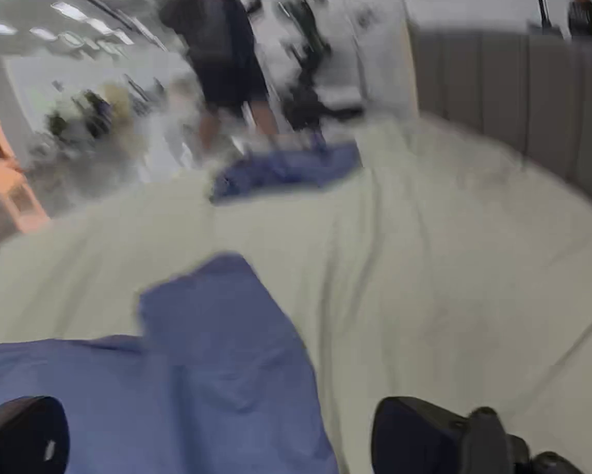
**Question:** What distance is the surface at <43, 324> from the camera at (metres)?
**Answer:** 0.344 m

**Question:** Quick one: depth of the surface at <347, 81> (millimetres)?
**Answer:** 3424 mm

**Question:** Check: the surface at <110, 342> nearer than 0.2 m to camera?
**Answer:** No

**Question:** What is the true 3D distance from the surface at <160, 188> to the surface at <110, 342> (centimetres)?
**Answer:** 56.1 cm

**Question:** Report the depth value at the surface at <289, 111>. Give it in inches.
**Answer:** 92.1 in

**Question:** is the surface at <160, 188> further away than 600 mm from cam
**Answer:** Yes

